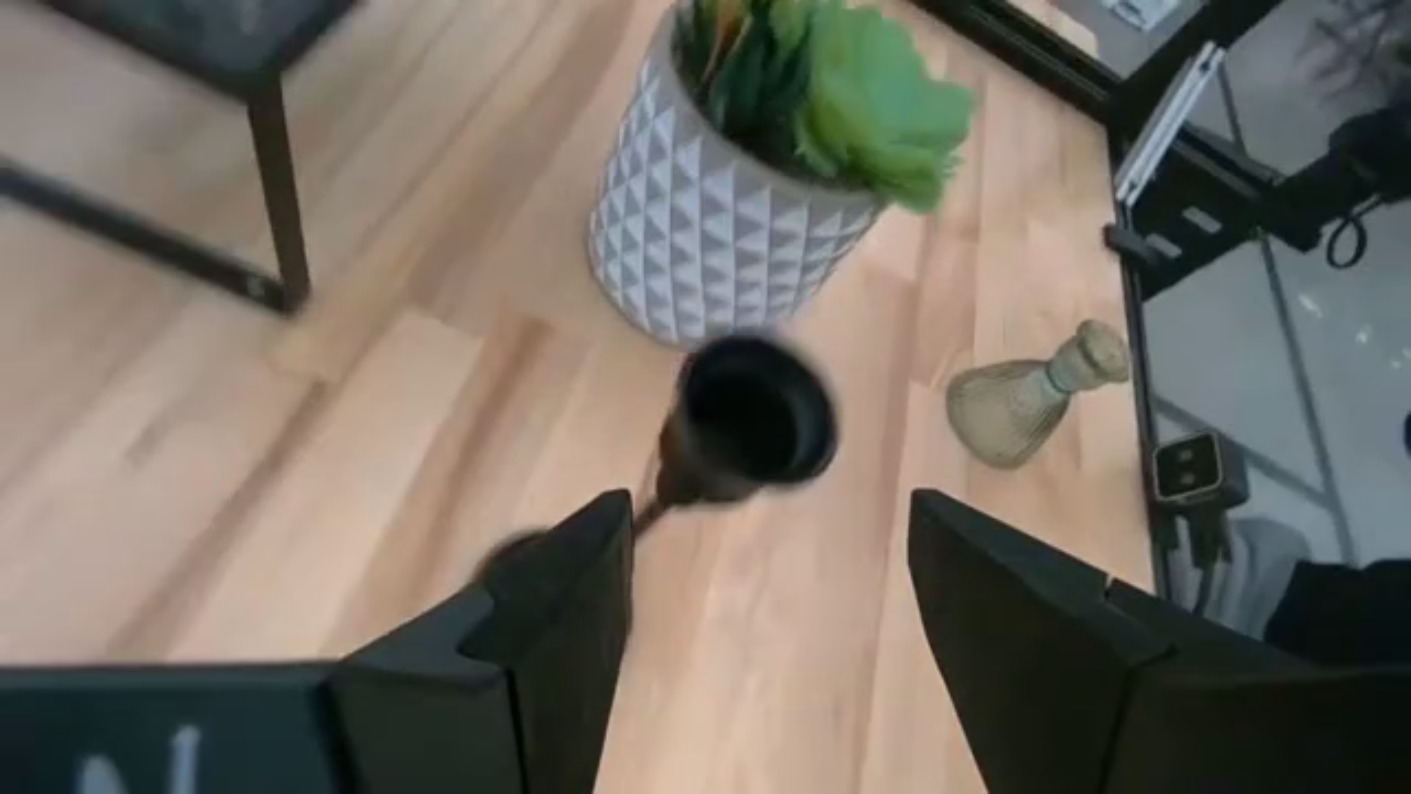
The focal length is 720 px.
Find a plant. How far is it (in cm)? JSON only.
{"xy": [805, 78], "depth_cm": 26.8}
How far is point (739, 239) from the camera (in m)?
0.307
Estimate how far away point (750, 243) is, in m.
0.307
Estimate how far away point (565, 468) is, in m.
0.329
